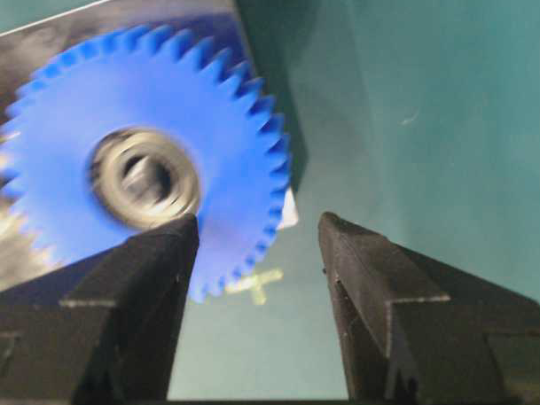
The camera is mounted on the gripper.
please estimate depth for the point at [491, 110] ~23.2 cm.
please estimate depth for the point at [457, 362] ~7.9 cm.
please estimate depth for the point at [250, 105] ~15.9 cm.
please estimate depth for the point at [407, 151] ~23.9 cm.
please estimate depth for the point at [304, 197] ~24.7 cm.
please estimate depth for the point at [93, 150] ~16.2 cm.
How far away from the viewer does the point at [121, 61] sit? ~15.3 cm.
